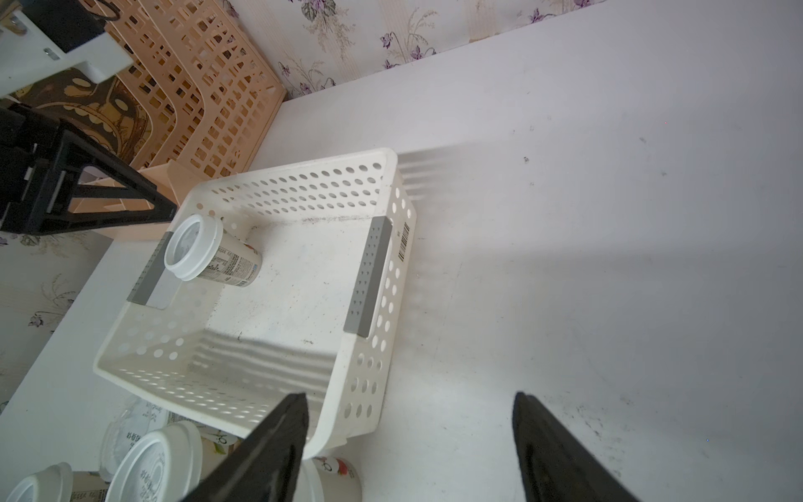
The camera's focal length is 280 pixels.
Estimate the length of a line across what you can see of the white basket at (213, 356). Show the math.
Physical size ~ 22.3 cm
Edge pixels: (223, 430), (312, 161)
Size in the image = sqrt((312 - 223)**2 + (430 - 161)**2) = 283 px
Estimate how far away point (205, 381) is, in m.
0.31
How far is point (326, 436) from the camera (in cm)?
16.1
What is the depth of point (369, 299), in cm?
19.7
